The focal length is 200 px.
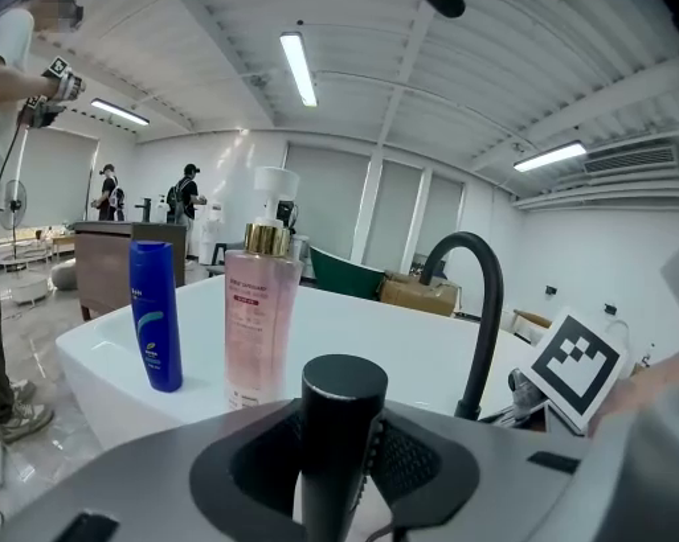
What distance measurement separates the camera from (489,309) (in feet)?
0.681

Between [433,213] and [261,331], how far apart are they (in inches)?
160.12

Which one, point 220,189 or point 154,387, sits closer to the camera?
point 154,387

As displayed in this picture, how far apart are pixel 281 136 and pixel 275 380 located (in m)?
4.217

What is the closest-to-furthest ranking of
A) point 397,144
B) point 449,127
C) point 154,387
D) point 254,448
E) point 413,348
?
point 254,448 → point 154,387 → point 413,348 → point 449,127 → point 397,144

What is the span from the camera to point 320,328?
18.95 inches

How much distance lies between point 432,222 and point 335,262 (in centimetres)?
209.0

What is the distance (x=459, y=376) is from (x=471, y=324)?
0.634 meters

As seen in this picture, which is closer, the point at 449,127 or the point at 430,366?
the point at 430,366

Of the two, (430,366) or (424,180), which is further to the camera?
(424,180)

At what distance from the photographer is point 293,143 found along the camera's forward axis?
3414mm

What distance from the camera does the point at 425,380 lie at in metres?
0.335

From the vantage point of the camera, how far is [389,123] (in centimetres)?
260.7

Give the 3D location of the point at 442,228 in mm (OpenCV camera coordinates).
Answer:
(1962, -856, 3623)

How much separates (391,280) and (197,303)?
2522mm

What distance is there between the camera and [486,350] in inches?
7.86

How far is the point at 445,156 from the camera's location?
3155 mm

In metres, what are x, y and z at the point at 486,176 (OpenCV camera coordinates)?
(2.680, -1.811, 3.131)

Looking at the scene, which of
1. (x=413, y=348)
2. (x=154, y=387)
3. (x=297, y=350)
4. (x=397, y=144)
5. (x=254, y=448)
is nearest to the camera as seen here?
(x=254, y=448)

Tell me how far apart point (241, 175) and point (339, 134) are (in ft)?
6.219

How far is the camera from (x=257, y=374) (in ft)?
0.527

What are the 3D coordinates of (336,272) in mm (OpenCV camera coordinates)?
(-38, 28, 2983)

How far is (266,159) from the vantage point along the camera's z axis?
132.97 inches
